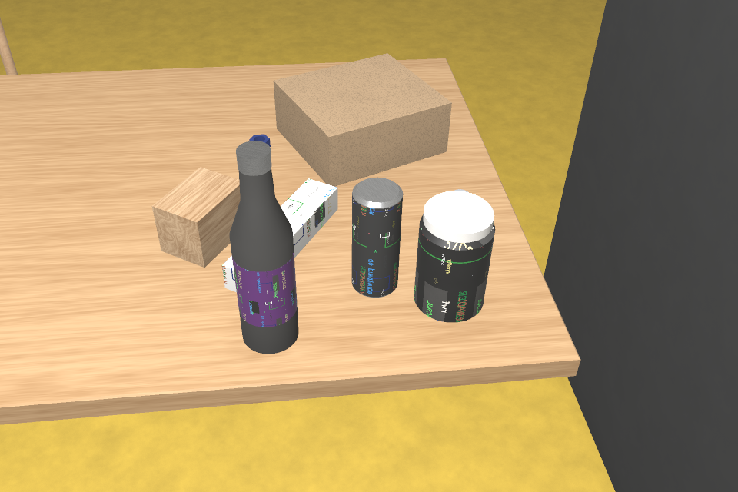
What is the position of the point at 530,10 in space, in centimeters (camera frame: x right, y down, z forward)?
(67.6, -98.9, 312.4)

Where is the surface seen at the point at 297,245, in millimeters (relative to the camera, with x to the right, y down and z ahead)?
(-85, 0, 889)

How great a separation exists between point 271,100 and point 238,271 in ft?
1.767

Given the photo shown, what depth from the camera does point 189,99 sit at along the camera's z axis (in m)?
1.182

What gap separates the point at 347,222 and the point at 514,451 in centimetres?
73.2

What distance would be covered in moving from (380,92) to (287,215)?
0.843 ft

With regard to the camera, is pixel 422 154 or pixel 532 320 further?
pixel 422 154

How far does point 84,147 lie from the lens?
1.071 m

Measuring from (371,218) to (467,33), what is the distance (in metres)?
2.348

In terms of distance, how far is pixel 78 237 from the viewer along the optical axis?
2.998 ft

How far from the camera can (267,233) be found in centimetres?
68.2

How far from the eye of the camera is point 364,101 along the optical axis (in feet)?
3.354

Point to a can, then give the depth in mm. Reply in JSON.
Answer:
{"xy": [376, 236], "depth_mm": 780}

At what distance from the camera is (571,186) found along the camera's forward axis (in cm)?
150.5

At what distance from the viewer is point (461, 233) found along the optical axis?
73.1cm

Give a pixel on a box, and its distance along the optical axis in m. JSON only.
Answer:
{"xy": [361, 118], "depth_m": 0.989}

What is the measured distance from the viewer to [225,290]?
2.780ft

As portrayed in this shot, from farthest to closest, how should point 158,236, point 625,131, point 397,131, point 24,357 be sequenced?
point 625,131
point 397,131
point 158,236
point 24,357

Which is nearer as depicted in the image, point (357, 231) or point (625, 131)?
point (357, 231)
